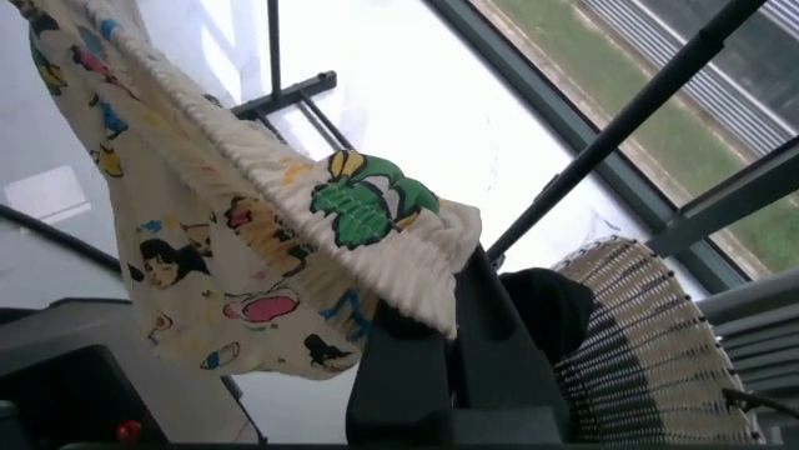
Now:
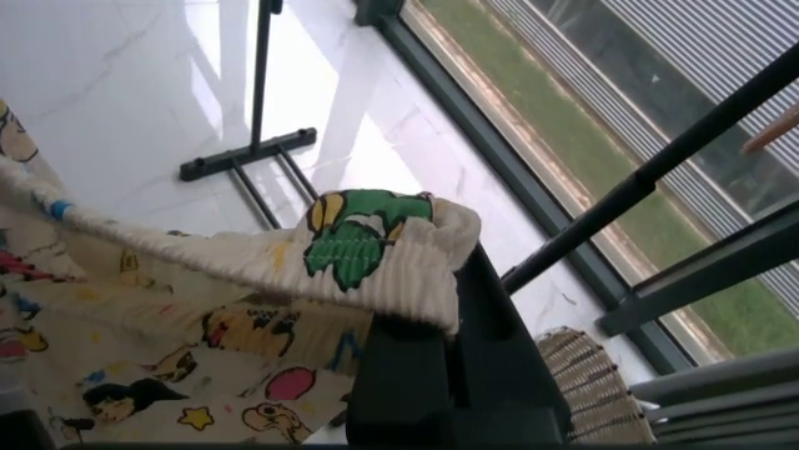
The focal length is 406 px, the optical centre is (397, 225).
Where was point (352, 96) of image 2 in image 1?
[369, 36]
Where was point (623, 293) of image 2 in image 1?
[670, 215]
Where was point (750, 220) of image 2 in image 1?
out of view
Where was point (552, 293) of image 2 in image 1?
[593, 220]
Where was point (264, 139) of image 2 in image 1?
[284, 86]
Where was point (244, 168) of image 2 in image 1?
[268, 117]
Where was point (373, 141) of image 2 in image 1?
[395, 80]
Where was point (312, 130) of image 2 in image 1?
[332, 73]
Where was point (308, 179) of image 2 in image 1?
[334, 123]
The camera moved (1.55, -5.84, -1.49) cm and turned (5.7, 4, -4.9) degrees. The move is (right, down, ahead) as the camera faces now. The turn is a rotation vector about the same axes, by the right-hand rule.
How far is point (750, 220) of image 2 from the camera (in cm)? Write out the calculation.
Match in image 1: out of view, so can't triangulate
Depth by eye ≈ 99.8 cm
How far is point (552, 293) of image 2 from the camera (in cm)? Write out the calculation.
Match in image 1: (593, 220)
Lens distortion: small
Without the rotation = (593, 220) rotated by (-5.7, -4, 4.9) degrees = (558, 275)
Parallax in y = 275 - 293 = -18 px
Pixels from centre = 275 - 225 = 50 px
Depth = (focal length · move down - pixels from centre · move ahead) / parallax = (406 · (-5.84) - 50 · (-1.49)) / (-18) = (-2371.04 - (-74.5)) / (-18) = -2296.54 / (-18) = 127.6 cm
